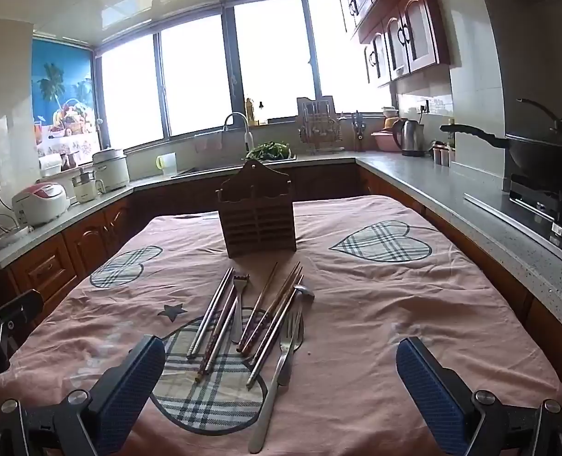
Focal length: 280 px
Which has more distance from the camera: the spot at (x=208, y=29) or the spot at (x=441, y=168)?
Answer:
the spot at (x=208, y=29)
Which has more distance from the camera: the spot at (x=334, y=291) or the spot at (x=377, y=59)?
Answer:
the spot at (x=377, y=59)
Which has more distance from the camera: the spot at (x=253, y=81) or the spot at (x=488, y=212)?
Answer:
the spot at (x=253, y=81)
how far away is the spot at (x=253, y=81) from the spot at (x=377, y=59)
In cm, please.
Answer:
about 103.9 centimetres
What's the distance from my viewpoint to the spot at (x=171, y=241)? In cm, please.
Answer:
about 70.1 centimetres
